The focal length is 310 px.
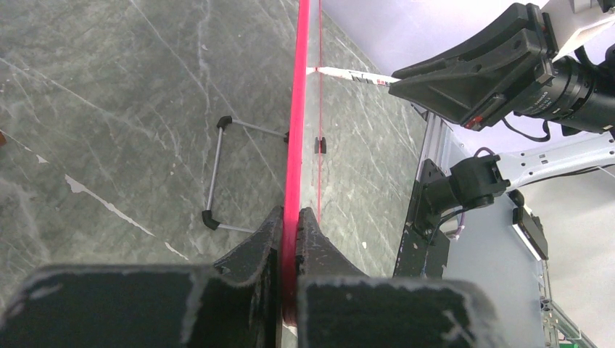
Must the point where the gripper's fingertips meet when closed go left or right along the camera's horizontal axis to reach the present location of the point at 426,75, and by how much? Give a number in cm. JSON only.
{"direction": "right", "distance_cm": 12.1}

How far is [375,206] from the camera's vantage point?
54.8cm

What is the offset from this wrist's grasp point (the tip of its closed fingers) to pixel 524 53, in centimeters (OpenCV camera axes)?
(17.6, -11.3, 9.1)

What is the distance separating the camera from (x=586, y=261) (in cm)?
92.2

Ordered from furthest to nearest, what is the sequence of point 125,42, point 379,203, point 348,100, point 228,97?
point 348,100 > point 379,203 > point 228,97 > point 125,42

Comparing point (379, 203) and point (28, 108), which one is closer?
point (28, 108)

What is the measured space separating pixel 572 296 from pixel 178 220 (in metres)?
1.145

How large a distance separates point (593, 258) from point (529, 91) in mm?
976

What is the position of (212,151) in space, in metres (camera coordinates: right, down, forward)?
(-0.119, -0.031, 0.396)

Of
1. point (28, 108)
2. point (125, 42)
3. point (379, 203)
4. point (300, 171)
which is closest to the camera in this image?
point (300, 171)

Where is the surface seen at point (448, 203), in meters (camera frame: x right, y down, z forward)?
(0.273, 0.052, 0.598)

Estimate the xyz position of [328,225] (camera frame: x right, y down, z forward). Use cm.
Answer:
(3.2, 7.4, 47.0)

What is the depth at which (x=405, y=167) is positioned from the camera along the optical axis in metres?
0.648

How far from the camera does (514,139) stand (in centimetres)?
80.4

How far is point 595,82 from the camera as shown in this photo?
0.893ft

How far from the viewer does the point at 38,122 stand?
29.7 cm

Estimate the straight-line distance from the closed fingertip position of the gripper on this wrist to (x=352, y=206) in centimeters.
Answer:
37.6

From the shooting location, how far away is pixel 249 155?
427mm

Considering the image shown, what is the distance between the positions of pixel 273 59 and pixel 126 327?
540 millimetres

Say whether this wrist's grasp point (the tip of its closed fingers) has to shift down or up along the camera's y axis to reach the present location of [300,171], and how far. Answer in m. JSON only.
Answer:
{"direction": "up", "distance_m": 0.019}

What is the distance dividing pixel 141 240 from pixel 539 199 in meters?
1.113

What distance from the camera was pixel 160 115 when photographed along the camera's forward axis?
0.372 meters

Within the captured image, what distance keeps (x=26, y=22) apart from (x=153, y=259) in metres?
0.280

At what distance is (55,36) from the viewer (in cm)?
33.4

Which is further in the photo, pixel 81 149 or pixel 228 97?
pixel 228 97

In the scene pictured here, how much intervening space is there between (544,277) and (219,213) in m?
0.943
